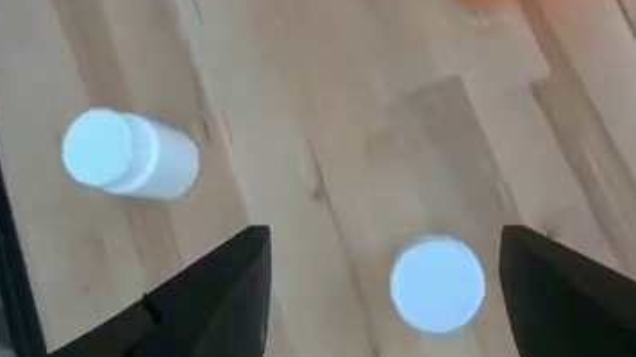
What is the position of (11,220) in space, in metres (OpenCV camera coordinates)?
(-0.183, 0.025, 0.355)

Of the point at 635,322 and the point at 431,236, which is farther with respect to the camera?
the point at 431,236

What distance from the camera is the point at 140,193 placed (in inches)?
11.63

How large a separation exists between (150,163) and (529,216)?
0.187 meters

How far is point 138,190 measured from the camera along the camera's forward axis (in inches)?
11.31

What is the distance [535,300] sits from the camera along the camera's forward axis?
0.089m

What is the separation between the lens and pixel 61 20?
0.363 meters

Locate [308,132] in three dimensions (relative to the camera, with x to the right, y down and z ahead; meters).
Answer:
(-0.005, -0.025, 0.318)

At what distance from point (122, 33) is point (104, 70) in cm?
2.5

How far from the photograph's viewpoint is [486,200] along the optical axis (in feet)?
0.956

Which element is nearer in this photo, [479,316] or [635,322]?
[635,322]

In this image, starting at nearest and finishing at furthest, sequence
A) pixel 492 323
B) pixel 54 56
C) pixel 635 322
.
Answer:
pixel 635 322, pixel 492 323, pixel 54 56

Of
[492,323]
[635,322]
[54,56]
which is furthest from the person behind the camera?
[54,56]

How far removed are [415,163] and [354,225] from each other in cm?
4.6

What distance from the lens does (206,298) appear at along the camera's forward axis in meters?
0.079

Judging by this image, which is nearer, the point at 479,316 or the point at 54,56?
the point at 479,316

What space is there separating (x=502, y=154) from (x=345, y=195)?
8.4cm

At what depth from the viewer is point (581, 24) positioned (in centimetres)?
28.9

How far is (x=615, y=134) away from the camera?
28.0 cm

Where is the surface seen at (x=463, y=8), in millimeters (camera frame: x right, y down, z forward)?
(78, -91, 305)

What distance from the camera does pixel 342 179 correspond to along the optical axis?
31.1 cm

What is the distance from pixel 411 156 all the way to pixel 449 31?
0.070 meters

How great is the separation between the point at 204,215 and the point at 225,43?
99 mm
